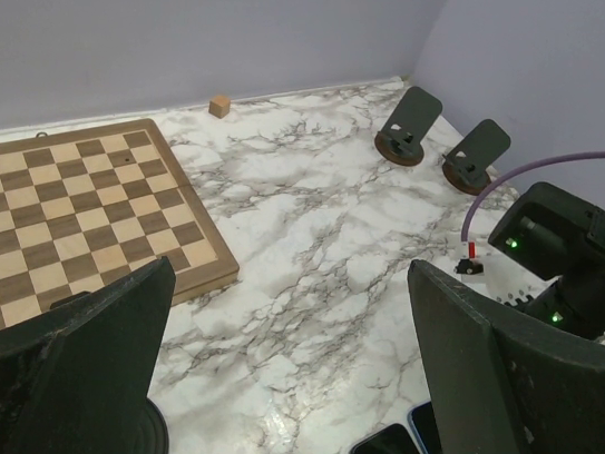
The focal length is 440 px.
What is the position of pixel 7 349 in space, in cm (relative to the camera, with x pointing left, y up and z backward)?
(5.1, -2.1, -7.6)

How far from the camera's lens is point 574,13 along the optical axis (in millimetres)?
674

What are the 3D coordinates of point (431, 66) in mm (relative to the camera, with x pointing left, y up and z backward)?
(-281, 349, -931)

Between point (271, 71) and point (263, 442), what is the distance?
0.587 meters

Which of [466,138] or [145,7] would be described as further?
[466,138]

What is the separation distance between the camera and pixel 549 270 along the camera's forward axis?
0.367 meters

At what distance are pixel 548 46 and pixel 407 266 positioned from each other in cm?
46.2

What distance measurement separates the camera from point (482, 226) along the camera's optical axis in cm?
71.2

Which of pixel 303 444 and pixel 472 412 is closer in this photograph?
pixel 472 412

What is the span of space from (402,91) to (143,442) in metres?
0.793

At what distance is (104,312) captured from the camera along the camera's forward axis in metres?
0.100

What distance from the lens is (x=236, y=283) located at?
53.5 centimetres

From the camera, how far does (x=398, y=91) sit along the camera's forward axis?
912mm

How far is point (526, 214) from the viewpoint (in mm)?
362

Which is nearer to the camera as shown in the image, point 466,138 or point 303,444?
point 303,444

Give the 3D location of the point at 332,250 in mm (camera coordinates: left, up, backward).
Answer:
(-42, -33, -602)

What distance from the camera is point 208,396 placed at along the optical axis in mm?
447

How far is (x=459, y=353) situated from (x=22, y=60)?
63.6 centimetres

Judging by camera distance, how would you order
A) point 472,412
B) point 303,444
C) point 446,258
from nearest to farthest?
1. point 472,412
2. point 303,444
3. point 446,258

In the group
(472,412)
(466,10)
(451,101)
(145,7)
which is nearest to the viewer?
(472,412)

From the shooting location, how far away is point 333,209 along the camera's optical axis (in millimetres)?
652

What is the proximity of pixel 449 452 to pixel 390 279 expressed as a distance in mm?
494

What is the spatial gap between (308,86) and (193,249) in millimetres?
458
